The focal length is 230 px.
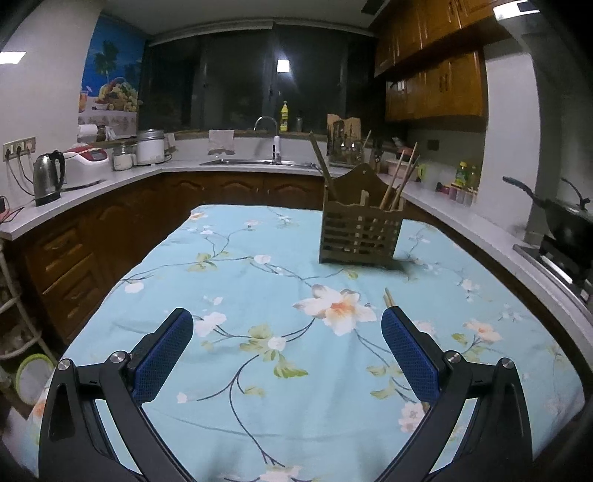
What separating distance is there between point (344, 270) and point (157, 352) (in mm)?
360

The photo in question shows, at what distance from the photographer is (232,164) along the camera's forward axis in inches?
54.47

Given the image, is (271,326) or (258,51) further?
(258,51)

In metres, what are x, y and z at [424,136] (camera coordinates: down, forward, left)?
(-0.901, 1.521, -1.175)

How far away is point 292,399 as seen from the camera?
6.94 inches

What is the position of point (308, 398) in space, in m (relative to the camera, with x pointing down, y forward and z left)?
(0.144, 0.178, -0.021)

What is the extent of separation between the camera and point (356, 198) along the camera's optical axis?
0.421 m

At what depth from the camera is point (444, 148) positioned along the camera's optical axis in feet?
4.147

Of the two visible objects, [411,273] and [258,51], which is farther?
[258,51]

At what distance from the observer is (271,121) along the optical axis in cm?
170.6

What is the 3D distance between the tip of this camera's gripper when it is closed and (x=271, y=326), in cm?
15.1

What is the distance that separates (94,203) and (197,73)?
1706 millimetres

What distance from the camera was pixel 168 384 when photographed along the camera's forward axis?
0.170m

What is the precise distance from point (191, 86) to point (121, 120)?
0.747 meters

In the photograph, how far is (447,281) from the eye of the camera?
36.7cm

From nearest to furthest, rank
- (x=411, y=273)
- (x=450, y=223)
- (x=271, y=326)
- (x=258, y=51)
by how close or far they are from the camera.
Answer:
(x=271, y=326) < (x=411, y=273) < (x=450, y=223) < (x=258, y=51)

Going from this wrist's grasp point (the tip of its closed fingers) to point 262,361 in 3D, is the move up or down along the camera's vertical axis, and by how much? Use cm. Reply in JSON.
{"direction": "down", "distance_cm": 8.8}

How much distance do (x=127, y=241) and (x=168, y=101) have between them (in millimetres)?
1583

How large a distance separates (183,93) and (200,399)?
2.410 meters

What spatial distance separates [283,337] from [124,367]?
211mm

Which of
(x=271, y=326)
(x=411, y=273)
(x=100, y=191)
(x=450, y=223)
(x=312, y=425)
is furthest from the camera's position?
(x=100, y=191)

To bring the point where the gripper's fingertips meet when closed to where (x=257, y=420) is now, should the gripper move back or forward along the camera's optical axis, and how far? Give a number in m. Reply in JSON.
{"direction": "forward", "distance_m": 0.022}

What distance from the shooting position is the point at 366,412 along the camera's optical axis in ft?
0.524

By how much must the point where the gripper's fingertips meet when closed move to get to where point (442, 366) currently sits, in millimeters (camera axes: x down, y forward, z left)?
(8, -74, -55)

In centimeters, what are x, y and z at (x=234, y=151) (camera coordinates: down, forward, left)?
(-78.3, 180.3, 43.4)

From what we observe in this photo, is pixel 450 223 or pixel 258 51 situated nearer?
pixel 450 223

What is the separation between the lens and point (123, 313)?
0.241 metres
